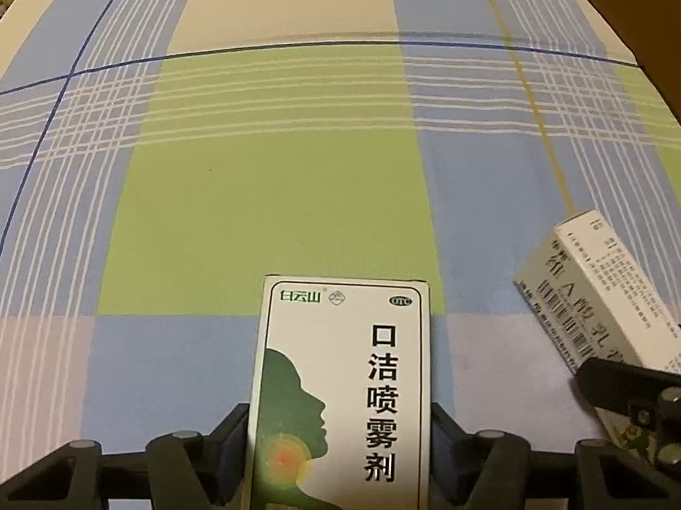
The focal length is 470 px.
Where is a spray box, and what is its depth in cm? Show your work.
Position in the image: (345, 404)
Edges: (249, 416), (431, 424)
Span in pixels = sqrt((431 - 249)**2 + (424 - 416)**2) = 182 px
True span ~ 5.4 cm
Depth = focal length * true span / span in pixels = 470 * 5.4 / 182 = 13.9 cm
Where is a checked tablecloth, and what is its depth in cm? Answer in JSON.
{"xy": [288, 165], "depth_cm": 21.5}
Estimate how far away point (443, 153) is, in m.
0.216
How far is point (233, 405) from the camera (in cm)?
17.2
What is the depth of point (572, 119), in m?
0.226
